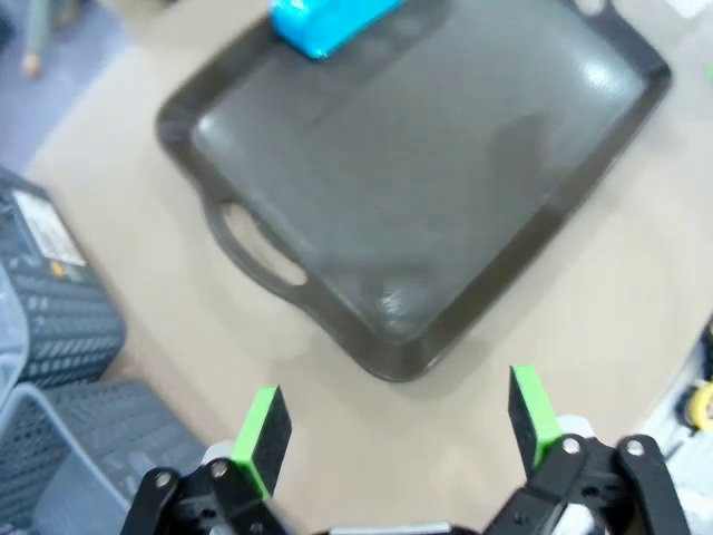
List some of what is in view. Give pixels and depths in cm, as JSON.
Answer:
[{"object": "tray", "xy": [447, 167], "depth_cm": 29.1}, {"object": "rack", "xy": [322, 19], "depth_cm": 26.1}]

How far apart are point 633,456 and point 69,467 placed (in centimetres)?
43.1

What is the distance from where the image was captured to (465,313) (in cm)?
27.0

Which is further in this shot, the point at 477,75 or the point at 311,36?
the point at 477,75

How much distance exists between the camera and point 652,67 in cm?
27.7

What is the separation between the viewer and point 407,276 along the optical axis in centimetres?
28.8

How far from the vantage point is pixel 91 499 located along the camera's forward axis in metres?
0.28

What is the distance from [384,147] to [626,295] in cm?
23.1

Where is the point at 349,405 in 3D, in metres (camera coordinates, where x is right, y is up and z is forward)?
(-0.006, -0.097, 0.288)

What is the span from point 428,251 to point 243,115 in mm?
184

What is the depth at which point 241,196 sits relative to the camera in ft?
0.98

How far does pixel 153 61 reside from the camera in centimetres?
31.7

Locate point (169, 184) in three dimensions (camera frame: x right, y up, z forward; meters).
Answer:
(-0.157, 0.074, 0.306)

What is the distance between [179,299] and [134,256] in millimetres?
58

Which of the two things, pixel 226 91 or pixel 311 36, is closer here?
pixel 311 36

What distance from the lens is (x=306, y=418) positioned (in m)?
0.29

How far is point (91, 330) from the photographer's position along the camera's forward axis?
249mm

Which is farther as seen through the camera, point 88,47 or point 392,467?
point 88,47
